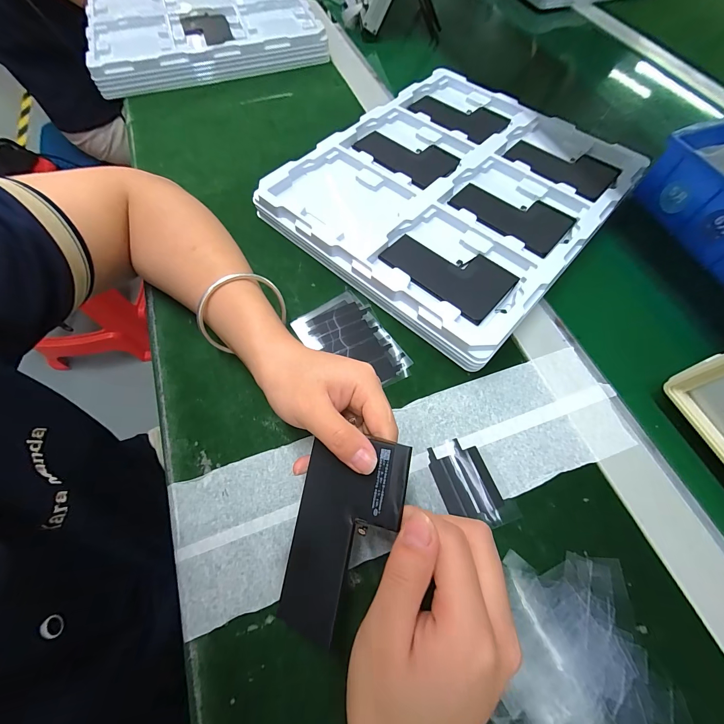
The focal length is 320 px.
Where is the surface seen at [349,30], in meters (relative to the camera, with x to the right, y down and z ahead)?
(-0.022, -0.580, 0.562)

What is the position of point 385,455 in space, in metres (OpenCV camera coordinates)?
(0.013, 0.052, 0.179)

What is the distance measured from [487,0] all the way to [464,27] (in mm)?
57

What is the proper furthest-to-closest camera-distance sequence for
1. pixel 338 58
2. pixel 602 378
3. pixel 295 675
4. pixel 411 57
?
pixel 411 57 > pixel 338 58 > pixel 602 378 > pixel 295 675

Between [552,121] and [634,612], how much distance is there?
479 mm

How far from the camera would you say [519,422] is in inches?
9.94

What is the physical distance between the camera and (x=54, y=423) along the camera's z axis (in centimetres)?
20.4

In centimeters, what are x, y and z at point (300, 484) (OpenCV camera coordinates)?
(-4.4, 8.8, 23.1)

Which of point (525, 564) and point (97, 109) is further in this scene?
point (97, 109)

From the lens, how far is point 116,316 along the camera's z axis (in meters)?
0.929

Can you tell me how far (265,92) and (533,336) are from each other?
1.639 ft

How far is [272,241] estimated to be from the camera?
1.102 ft

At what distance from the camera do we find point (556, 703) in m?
0.180

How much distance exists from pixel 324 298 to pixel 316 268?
3.8 centimetres

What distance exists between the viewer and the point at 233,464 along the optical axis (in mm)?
236

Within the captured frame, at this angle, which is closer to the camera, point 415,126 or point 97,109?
point 415,126

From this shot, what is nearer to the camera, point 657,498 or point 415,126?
point 657,498

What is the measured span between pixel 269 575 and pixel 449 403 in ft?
0.574

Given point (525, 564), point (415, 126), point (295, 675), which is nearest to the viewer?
point (295, 675)

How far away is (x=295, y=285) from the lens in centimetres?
30.8

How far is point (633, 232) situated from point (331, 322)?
36.4 centimetres

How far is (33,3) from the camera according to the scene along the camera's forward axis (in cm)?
53.6

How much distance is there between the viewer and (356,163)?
0.350 m
